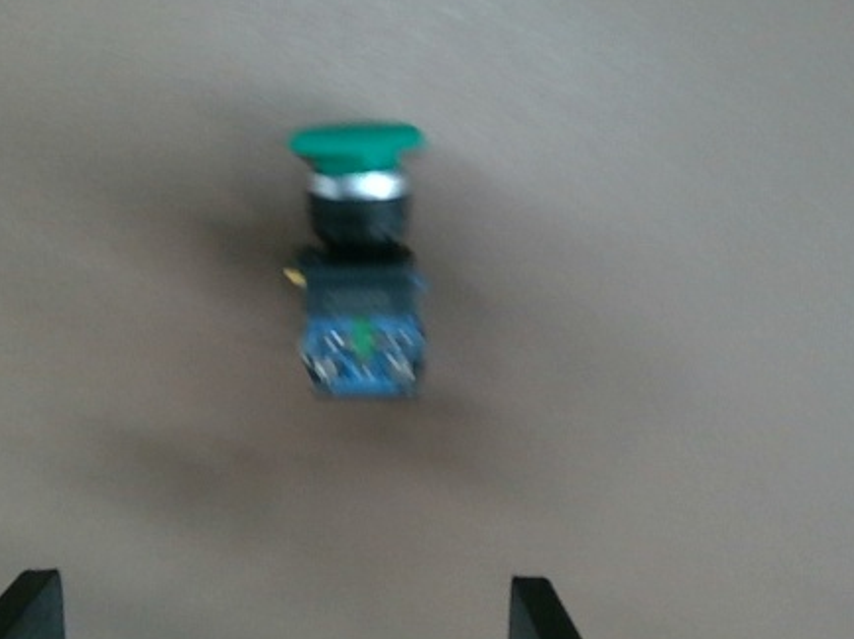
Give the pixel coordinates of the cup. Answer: No cup in view, so I can't say.
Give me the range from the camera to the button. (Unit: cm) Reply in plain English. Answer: I'd estimate 22.2 cm.
